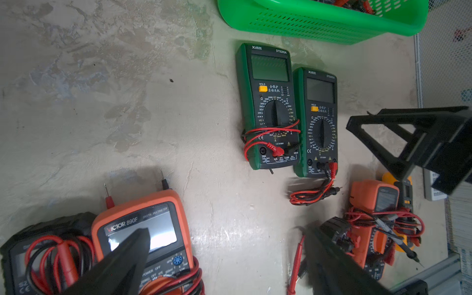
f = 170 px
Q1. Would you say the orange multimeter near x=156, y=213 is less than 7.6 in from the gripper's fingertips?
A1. yes

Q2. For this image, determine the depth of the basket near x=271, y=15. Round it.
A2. 8 in

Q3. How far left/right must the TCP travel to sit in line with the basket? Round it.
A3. 2 in right

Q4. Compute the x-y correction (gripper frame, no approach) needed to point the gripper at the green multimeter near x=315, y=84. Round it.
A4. 6 in right / 2 in up

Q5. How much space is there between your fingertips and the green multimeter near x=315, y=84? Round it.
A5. 10 in

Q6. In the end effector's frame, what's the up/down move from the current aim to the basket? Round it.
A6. 5 in up

